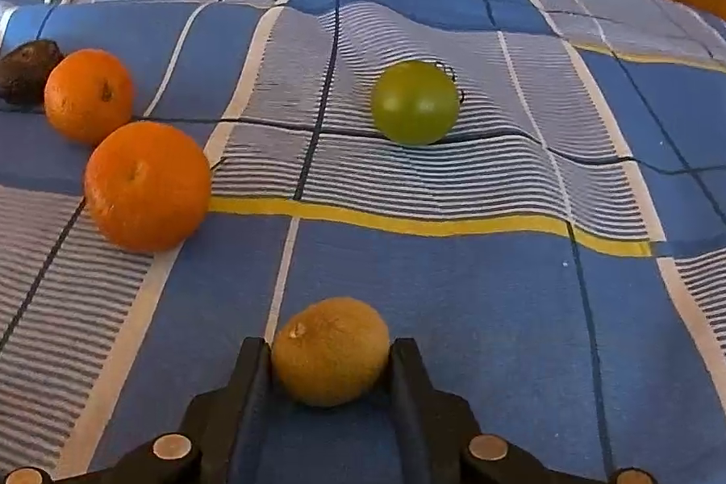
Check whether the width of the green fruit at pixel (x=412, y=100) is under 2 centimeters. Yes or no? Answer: no
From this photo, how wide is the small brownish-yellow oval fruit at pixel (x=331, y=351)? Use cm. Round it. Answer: 3
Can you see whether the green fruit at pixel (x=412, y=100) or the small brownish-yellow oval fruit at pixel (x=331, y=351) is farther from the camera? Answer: green fruit
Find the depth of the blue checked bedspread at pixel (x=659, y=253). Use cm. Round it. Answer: 15
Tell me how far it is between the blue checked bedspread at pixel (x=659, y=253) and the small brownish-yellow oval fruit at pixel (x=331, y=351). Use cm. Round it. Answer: 13
